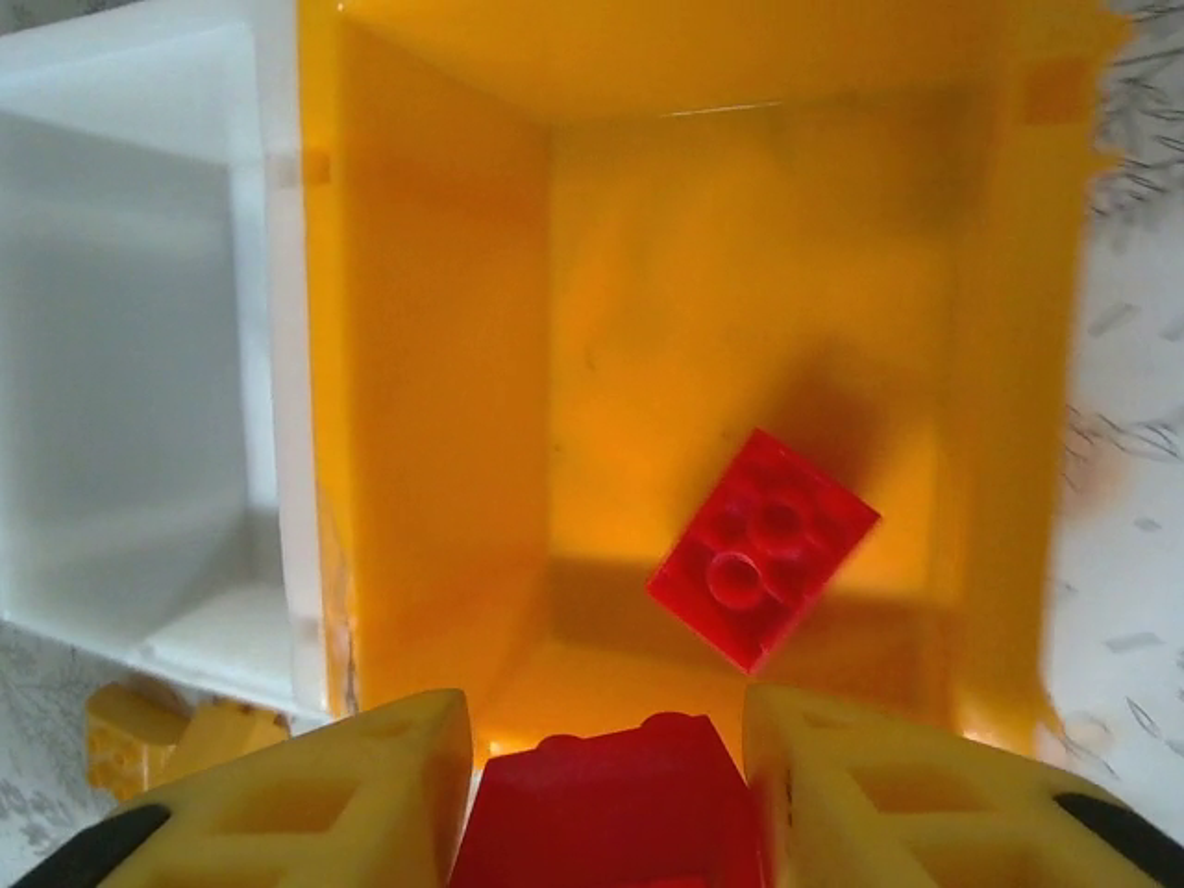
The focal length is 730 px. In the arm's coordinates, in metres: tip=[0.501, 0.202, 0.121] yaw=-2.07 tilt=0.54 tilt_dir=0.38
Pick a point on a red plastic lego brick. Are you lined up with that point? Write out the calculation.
Red plastic lego brick: at (598, 822)
Going straight down, the gripper lands at: (606, 718)
Error right in the image ≈ 0.006 m
Error up in the image ≈ -0.003 m
Image right, in the arm's axes = (cos(yaw), sin(yaw)) = (cos(-2.07), sin(-2.07)) = (-0.479, -0.878)
Image up, in the arm's axes = (-sin(yaw), cos(yaw)) = (0.878, -0.479)
Move = error right * image right + error up * image up = 0.006 * (-0.479, -0.878) + (-0.003) * (0.878, -0.479) = (-0.006, -0.004) m
New position = tip + move = (0.501, 0.202) + (-0.006, -0.004) = (0.495, 0.198) m
Distance to move = sqrt((-0.006)^2 + (-0.004)^2) = 0.007 m
Lined up (within 0.02 m)? 0.007 < 0.02, so yes
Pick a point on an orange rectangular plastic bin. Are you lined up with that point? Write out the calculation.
Orange rectangular plastic bin: at (426, 370)
Going straight down, the gripper lands at: (606, 718)
Error right in the image ≈ -0.061 m
Error up in the image ≈ 0.044 m
Image right, in the arm's axes = (cos(yaw), sin(yaw)) = (cos(-2.07), sin(-2.07)) = (-0.479, -0.878)
Image up, in the arm's axes = (-sin(yaw), cos(yaw)) = (0.878, -0.479)
Move = error right * image right + error up * image up = -0.061 * (-0.479, -0.878) + 0.044 * (0.878, -0.479) = (0.068, 0.032) m
New position = tip + move = (0.501, 0.202) + (0.068, 0.032) = (0.569, 0.234) m
Distance to move = sqrt(0.068^2 + 0.032^2) = 0.075 m
Lined up (within 0.02 m)? 0.075 >= 0.02, so no
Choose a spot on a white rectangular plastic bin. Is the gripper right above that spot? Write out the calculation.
White rectangular plastic bin: at (132, 370)
Going straight down, the gripper lands at: (606, 718)
Error right in the image ≈ -0.183 m
Error up in the image ≈ 0.047 m
Image right, in the arm's axes = (cos(yaw), sin(yaw)) = (cos(-2.07), sin(-2.07)) = (-0.479, -0.878)
Image up, in the arm's axes = (-sin(yaw), cos(yaw)) = (0.878, -0.479)
Move = error right * image right + error up * image up = -0.183 * (-0.479, -0.878) + 0.047 * (0.878, -0.479) = (0.129, 0.138) m
New position = tip + move = (0.501, 0.202) + (0.129, 0.138) = (0.630, 0.340) m
Distance to move = sqrt(0.129^2 + 0.138^2) = 0.189 m
Lined up (within 0.02 m)? 0.189 >= 0.02, so no
